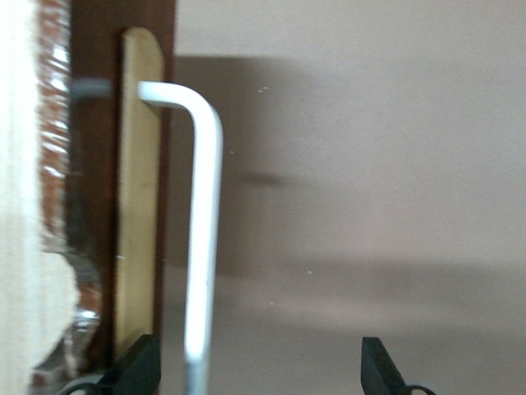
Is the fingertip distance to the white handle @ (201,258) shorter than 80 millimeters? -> yes
